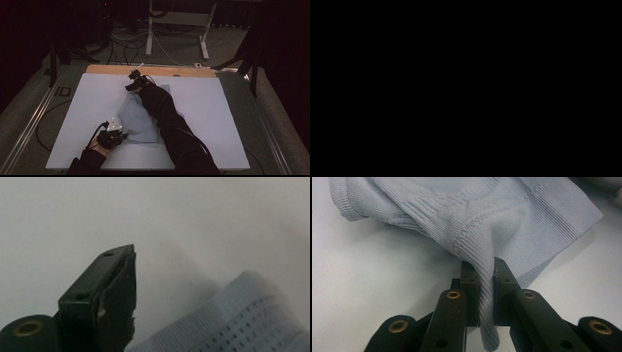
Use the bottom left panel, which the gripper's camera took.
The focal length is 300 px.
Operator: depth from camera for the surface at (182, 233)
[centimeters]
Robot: 15.7 cm
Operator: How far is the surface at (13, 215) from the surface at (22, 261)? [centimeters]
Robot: 3.0 cm
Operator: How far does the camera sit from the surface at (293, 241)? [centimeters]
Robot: 14.6 cm
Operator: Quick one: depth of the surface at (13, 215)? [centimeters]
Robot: 17.7 cm
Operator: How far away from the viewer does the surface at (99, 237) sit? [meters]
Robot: 0.164 m
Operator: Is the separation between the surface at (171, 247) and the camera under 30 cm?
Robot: yes
